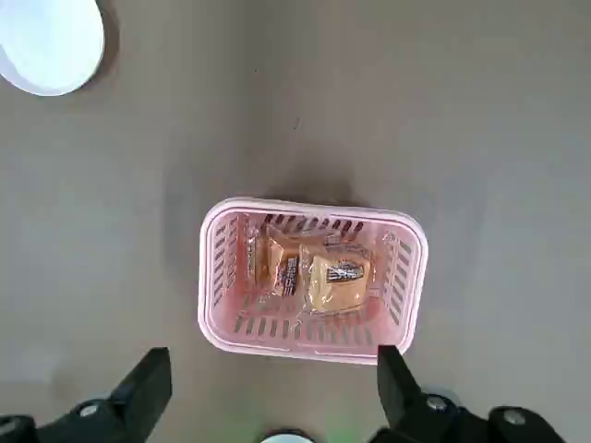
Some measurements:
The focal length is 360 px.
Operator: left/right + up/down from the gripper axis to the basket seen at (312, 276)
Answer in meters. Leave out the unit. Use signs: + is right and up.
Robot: [0.03, -0.05]
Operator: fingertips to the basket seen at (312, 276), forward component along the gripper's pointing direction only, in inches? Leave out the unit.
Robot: 13
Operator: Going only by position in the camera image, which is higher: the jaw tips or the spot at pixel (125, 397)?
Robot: the jaw tips
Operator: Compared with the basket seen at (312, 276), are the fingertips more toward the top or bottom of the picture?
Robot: bottom
